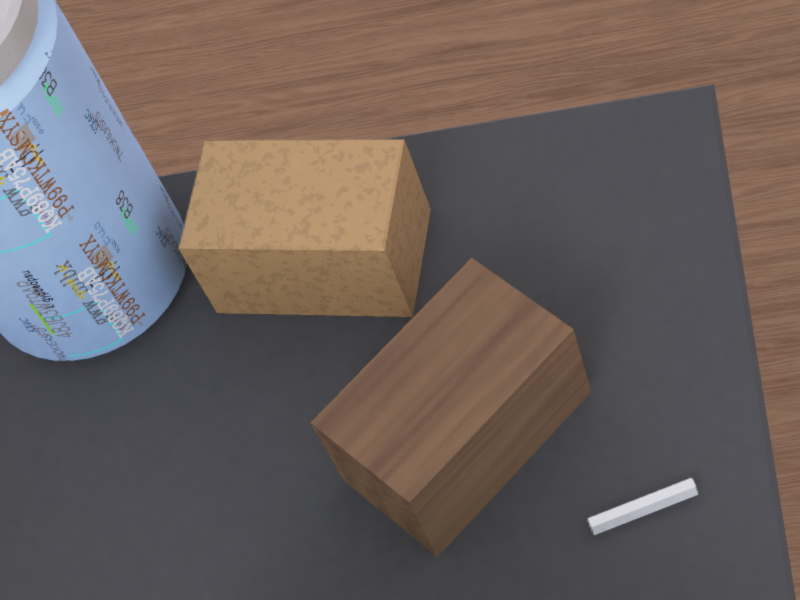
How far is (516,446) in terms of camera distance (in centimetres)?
58.0

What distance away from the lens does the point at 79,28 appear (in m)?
1.969

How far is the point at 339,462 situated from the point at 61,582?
0.329 ft

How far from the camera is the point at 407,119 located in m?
1.814

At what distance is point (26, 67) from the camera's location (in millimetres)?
542

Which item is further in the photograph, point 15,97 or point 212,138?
point 212,138

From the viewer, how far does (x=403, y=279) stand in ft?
2.016

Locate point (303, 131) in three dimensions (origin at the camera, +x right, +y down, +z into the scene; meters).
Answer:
(-0.093, -0.162, 1.835)

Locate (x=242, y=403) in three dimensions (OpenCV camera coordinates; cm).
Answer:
(-5.2, 3.4, 62.5)

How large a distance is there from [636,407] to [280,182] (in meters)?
0.135

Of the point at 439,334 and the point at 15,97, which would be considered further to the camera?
the point at 439,334

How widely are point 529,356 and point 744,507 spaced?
7.9cm

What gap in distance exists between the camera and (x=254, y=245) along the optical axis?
23.74 inches

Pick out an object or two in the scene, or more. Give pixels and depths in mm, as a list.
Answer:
- box (307,227): 602 mm

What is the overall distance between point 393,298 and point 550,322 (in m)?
0.069

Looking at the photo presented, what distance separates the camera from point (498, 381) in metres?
0.562

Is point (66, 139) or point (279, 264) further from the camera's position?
point (279, 264)

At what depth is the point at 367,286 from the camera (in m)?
0.613
